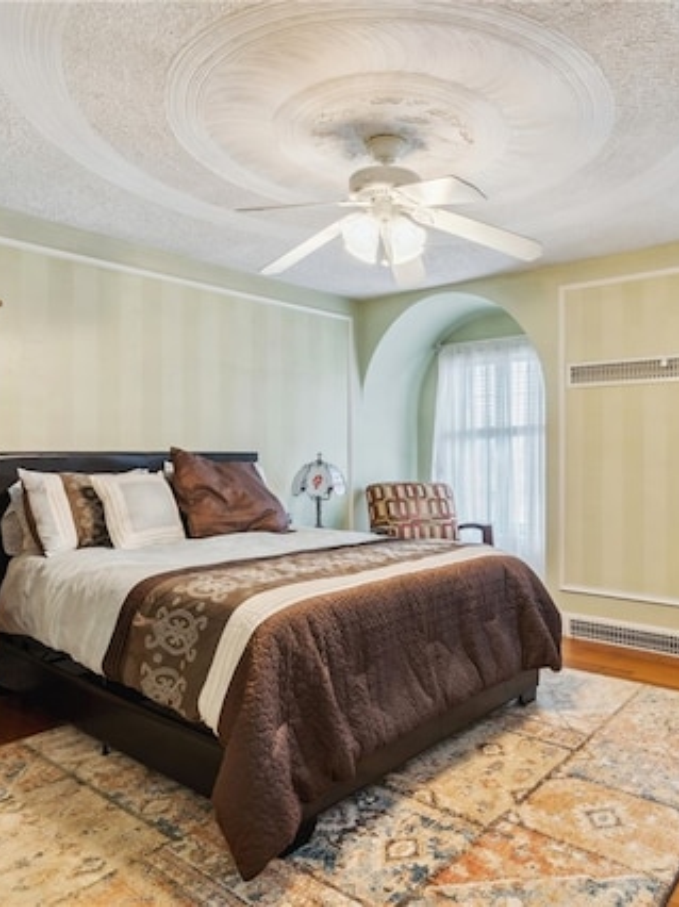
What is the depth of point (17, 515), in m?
3.029
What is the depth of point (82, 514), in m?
3.033
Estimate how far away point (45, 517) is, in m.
2.949
